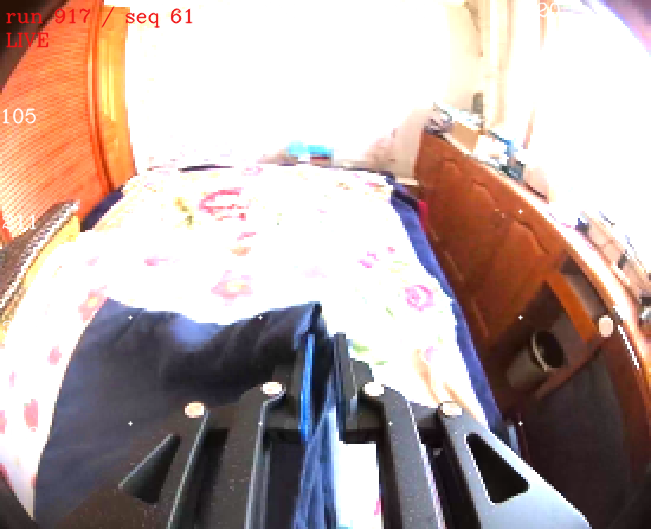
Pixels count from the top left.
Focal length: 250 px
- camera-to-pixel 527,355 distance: 77.3 cm
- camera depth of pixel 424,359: 48.7 cm
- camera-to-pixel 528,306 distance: 74.2 cm
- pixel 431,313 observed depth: 58.6 cm
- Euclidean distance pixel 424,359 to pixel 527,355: 73.5 cm
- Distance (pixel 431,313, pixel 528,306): 56.0 cm
